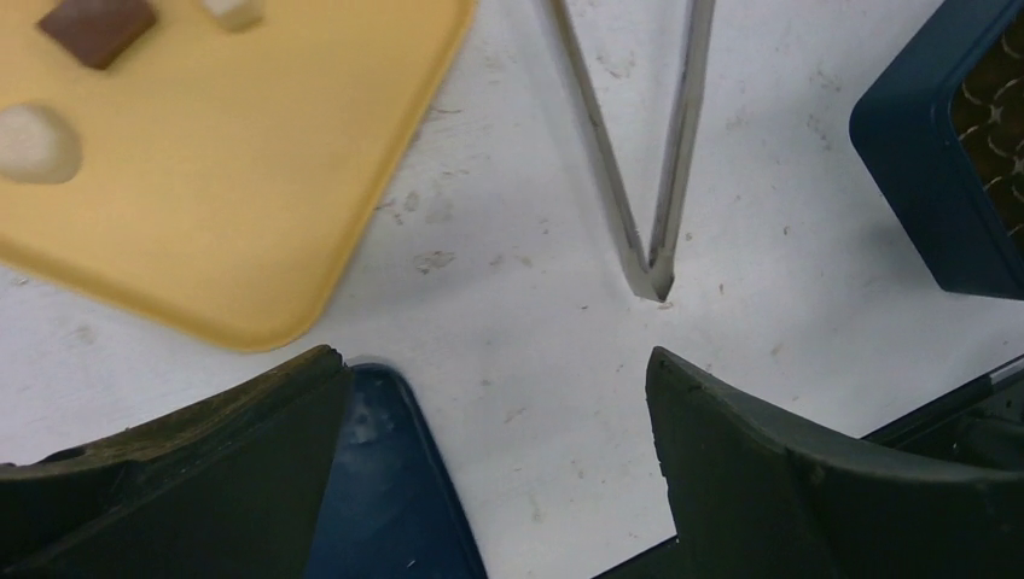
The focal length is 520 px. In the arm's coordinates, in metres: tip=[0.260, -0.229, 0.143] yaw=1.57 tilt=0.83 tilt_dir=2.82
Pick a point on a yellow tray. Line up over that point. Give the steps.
Yellow tray: at (246, 127)
Where the gripper would land: (419, 301)
Error right in the picture: about -0.079 m
Error up in the picture: about 0.084 m
Picture right, in the arm's axes = (cos(yaw), sin(yaw)) = (cos(1.57), sin(1.57)) = (0.001, 1.000)
Picture up, in the arm's axes = (-sin(yaw), cos(yaw)) = (-1.000, 0.001)
Move = error right * picture right + error up * picture up = -0.079 * (0.001, 1.000) + 0.084 * (-1.000, 0.001) = (-0.084, -0.079) m
Goal = tip + move = (0.260, -0.229) + (-0.084, -0.079) = (0.176, -0.308) m
Distance to move = sqrt((-0.084)^2 + (-0.079)^2) = 0.115 m
Lined up before the move (within 0.02 m)? 0.115 >= 0.02, so no
